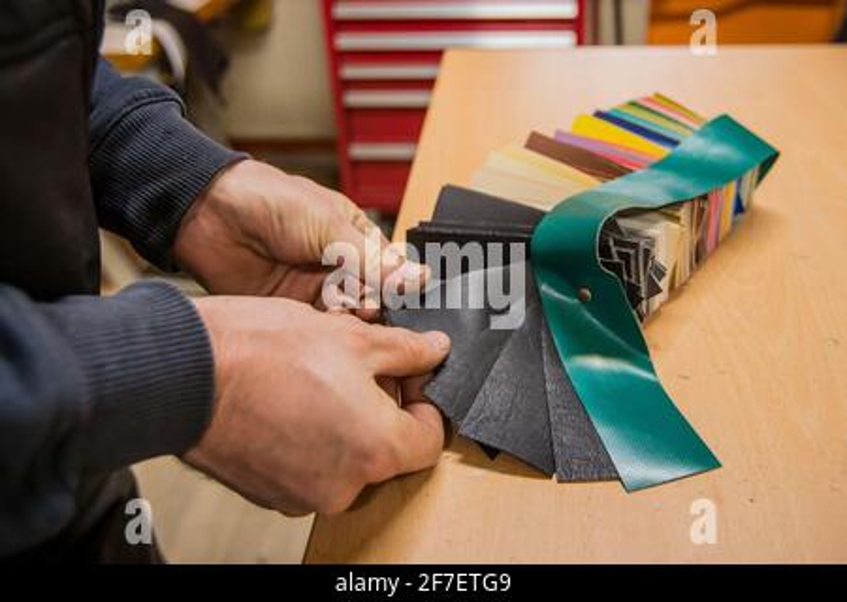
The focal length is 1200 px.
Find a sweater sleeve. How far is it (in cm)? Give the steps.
Position in the image: (147, 160)
Edges: (106, 61), (170, 269)
Apparent size = sqrt((170 - 106)**2 + (269 - 61)**2) = 218 px
Physical size ~ 14.3 cm
Depth = focal length * physical size / apparent size = 1200 * 14.3 / 218 = 78.7 cm
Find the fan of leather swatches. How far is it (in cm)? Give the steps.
Position in the image: (580, 286)
Edges: (516, 456), (659, 95)
Apparent size = sqrt((659 - 516)**2 + (456 - 95)**2) = 388 px
Physical size ~ 24.4 cm
Depth = focal length * physical size / apparent size = 1200 * 24.4 / 388 = 75.5 cm
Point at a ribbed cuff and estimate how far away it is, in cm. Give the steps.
Position in the image: (140, 373)
Edges: (130, 286), (149, 456)
Apparent size = sqrt((149 - 130)**2 + (456 - 286)**2) = 171 px
Physical size ~ 8.5 cm
Depth = focal length * physical size / apparent size = 1200 * 8.5 / 171 = 59.6 cm
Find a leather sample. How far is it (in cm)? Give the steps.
Position in the image: (612, 316)
Edges: (627, 490), (710, 121)
Apparent size = sqrt((710 - 627)**2 + (490 - 121)**2) = 378 px
Physical size ~ 23.5 cm
Depth = focal length * physical size / apparent size = 1200 * 23.5 / 378 = 74.6 cm
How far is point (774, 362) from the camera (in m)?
0.74
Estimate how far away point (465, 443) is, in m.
0.71
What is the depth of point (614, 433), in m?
0.70
